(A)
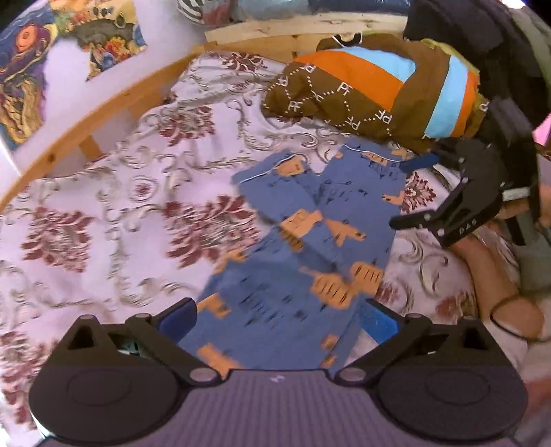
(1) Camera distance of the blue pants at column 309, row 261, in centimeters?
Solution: Somewhere near 33 cm.
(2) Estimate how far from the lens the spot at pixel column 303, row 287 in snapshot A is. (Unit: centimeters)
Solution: About 32 cm.
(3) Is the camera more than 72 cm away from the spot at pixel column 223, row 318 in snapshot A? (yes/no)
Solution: no
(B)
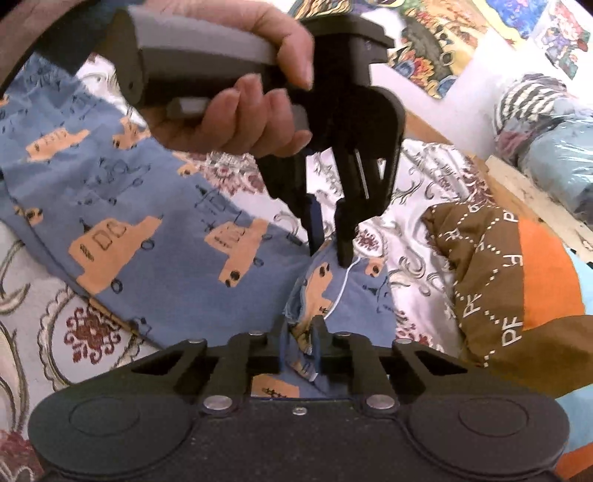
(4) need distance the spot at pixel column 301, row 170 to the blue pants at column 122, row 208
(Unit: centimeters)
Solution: About 15 cm, straight-line.
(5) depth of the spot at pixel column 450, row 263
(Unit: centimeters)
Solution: Estimated at 37 cm.
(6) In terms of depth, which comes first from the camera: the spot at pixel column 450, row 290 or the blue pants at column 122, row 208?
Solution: The blue pants at column 122, row 208 is nearer the lens.
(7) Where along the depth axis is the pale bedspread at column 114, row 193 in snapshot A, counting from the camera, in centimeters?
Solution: About 43 cm.
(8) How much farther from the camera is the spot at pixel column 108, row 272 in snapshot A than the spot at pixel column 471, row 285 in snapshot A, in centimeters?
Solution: 9 cm more distance.
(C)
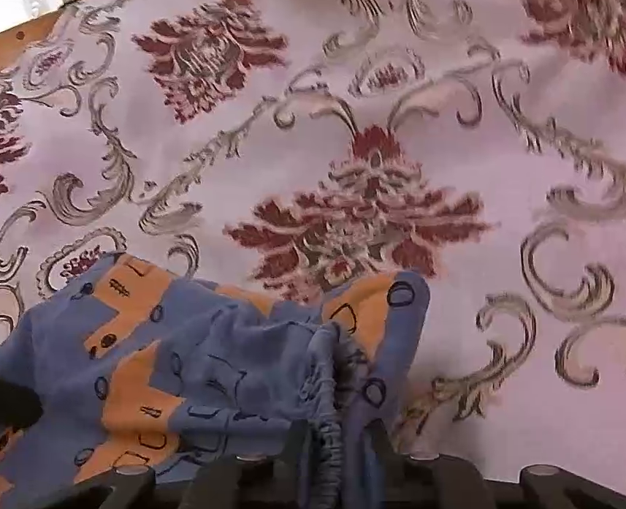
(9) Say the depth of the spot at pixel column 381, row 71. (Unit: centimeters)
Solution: Approximately 46 cm.
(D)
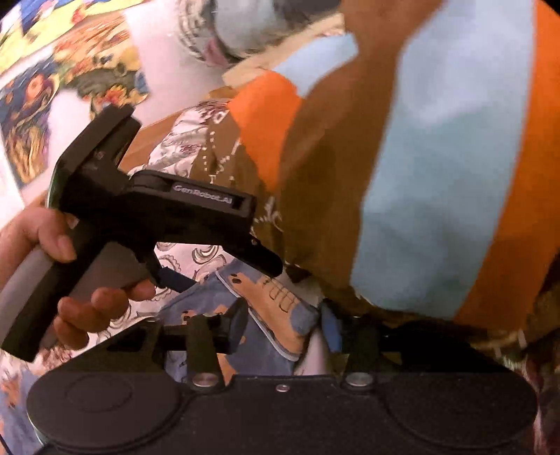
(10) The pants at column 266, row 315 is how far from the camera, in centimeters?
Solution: Around 18 cm.
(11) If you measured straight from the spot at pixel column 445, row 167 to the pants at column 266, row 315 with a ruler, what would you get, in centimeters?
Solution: 15 cm
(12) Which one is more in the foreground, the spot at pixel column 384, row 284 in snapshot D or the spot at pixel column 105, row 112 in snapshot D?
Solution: That would be the spot at pixel column 384, row 284 in snapshot D.
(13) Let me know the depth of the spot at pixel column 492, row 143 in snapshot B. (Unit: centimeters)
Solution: The depth is 69 cm.
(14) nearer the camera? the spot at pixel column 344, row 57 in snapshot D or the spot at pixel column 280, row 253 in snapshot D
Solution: That would be the spot at pixel column 344, row 57 in snapshot D.
